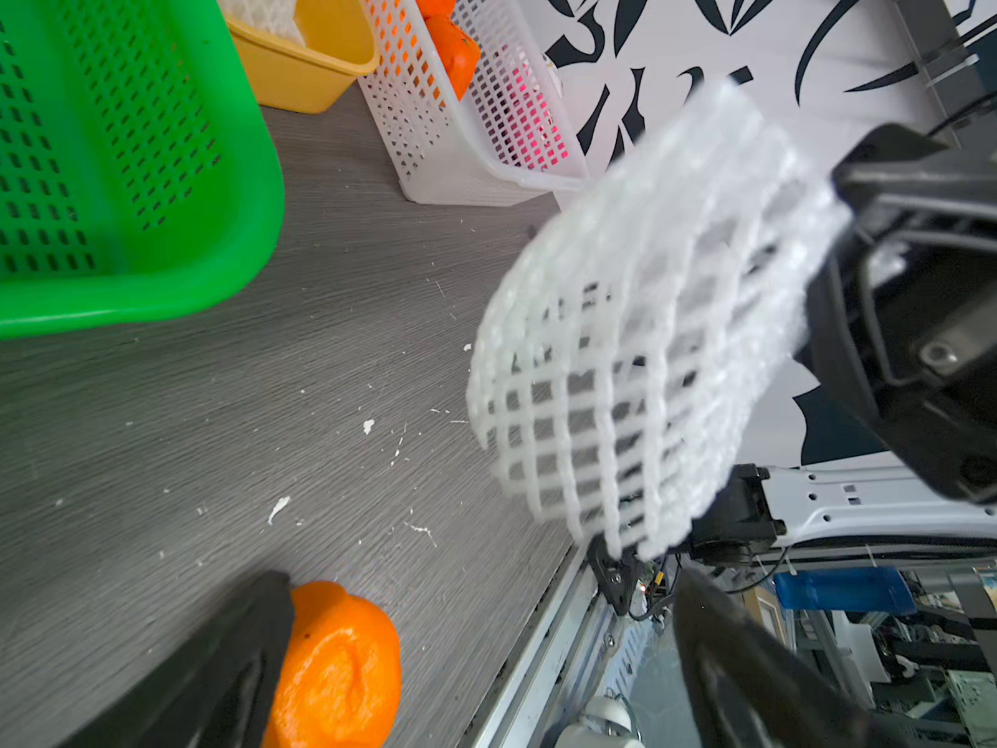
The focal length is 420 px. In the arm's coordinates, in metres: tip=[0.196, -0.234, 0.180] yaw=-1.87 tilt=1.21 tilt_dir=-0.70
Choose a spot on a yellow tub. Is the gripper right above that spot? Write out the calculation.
Yellow tub: at (300, 79)
Going straight down, the gripper lands at: (219, 621)
Gap right in the picture ≈ -0.054 m (measured in the arm's xy plane; from this camera angle, the point appears right of the landing spot)
Gap up in the picture ≈ 0.301 m
Picture right, in the arm's axes = (cos(yaw), sin(yaw)) = (cos(-1.87), sin(-1.87)) = (-0.295, -0.956)
Picture up, in the arm's axes = (-sin(yaw), cos(yaw)) = (0.956, -0.295)
Move = gap right × picture right + gap up × picture up = -0.054 × (-0.295, -0.956) + 0.301 × (0.956, -0.295) = (0.304, -0.037) m
Goal = tip + move = (0.196, -0.234) + (0.304, -0.037) = (0.500, -0.271) m
Distance to move = √(0.304² + (-0.037)²) = 0.306 m
Lined up (within 0.02 m)? 0.306 ≥ 0.02, so no
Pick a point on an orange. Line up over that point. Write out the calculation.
Orange: at (338, 694)
Going straight down, the gripper lands at: (219, 621)
Gap right in the picture ≈ 0.031 m
Gap up in the picture ≈ -0.024 m
Picture right, in the arm's axes = (cos(yaw), sin(yaw)) = (cos(-1.87), sin(-1.87)) = (-0.295, -0.956)
Picture up, in the arm's axes = (-sin(yaw), cos(yaw)) = (0.956, -0.295)
Move = gap right × picture right + gap up × picture up = 0.031 × (-0.295, -0.956) + (-0.024) × (0.956, -0.295) = (-0.032, -0.023) m
Goal = tip + move = (0.196, -0.234) + (-0.032, -0.023) = (0.164, -0.257) m
Distance to move = √((-0.032)² + (-0.023)²) = 0.039 m
Lined up before moving (within 0.02 m)? 0.039 ≥ 0.02, so no
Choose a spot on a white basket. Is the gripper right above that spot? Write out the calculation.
White basket: at (454, 138)
Going straight down, the gripper lands at: (219, 621)
Gap right in the picture ≈ 0.046 m
Gap up in the picture ≈ 0.295 m
Picture right, in the arm's axes = (cos(yaw), sin(yaw)) = (cos(-1.87), sin(-1.87)) = (-0.295, -0.956)
Picture up, in the arm's axes = (-sin(yaw), cos(yaw)) = (0.956, -0.295)
Move = gap right × picture right + gap up × picture up = 0.046 × (-0.295, -0.956) + 0.295 × (0.956, -0.295) = (0.268, -0.131) m
Goal = tip + move = (0.196, -0.234) + (0.268, -0.131) = (0.464, -0.365) m
Distance to move = √(0.268² + (-0.131)²) = 0.298 m
Lined up (within 0.02 m)? 0.298 ≥ 0.02, so no
